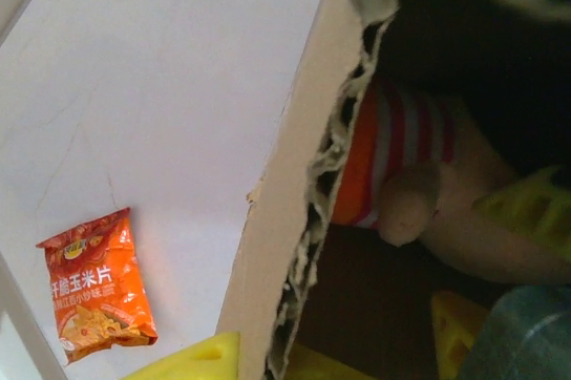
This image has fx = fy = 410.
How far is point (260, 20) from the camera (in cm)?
35.4
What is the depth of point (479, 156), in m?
0.171
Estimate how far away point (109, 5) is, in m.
0.420
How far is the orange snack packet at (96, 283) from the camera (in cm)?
42.3
